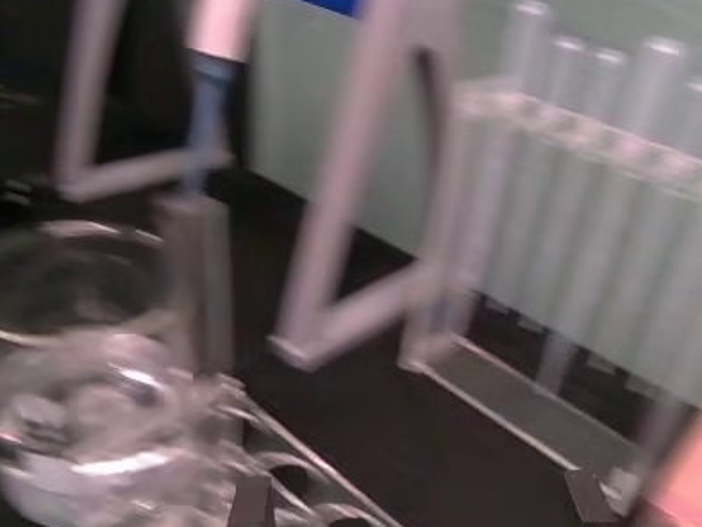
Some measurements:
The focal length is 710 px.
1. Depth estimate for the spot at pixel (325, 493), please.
Approximately 36.5cm.
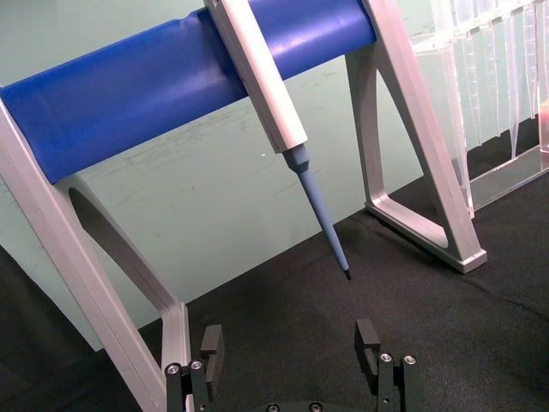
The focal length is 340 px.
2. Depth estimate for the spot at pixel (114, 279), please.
Approximately 67.3cm.
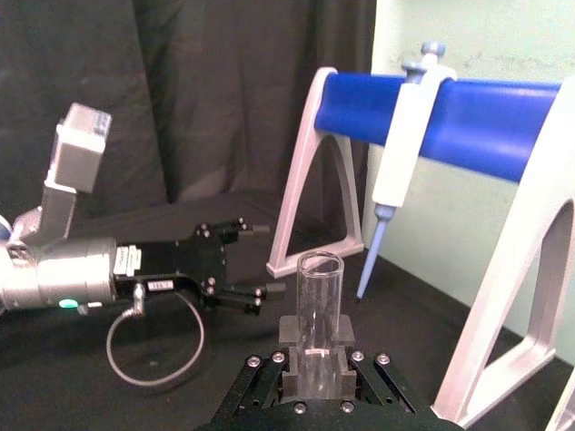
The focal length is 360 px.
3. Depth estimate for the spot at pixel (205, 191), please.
Approximately 76.9cm.
